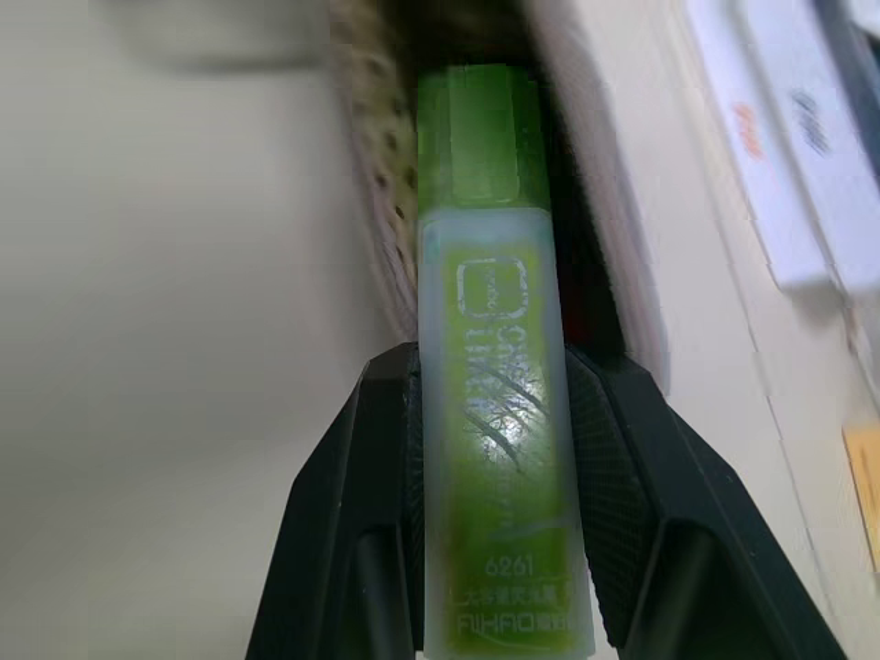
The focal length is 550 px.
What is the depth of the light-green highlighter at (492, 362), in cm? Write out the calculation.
True size ≈ 2.2 cm
Opposite edges: (421, 364), (564, 361)
Apparent size = √((564 − 421)² + (364 − 361)²) = 143 px
Distance = focal length × true size ÷ apparent size = 550 × 2.2 ÷ 143 = 8.5 cm
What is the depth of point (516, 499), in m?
0.078
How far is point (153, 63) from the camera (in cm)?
11.6
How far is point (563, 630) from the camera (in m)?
0.074
